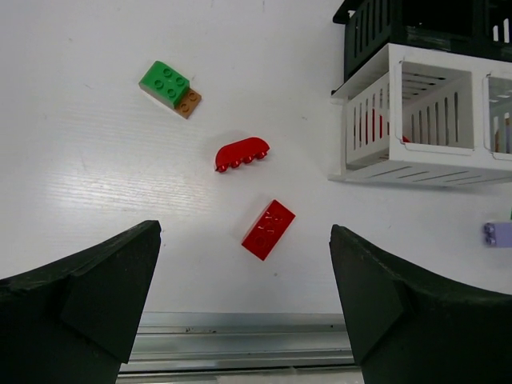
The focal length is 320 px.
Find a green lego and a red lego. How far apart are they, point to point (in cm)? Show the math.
Green lego: at (161, 82), depth ≈ 33.3 cm
Red lego: at (276, 219), depth ≈ 35.4 cm
Offset in the image plane ≈ 19.3 cm
Depth offset = 35.4 − 33.3 = 2.1 cm
Distance = √(offset in the image plane² + depth offset²) = √(19.3² + 2.1²) = 19.4 cm
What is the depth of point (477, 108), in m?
0.286
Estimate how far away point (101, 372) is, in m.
0.096
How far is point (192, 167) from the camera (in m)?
0.362
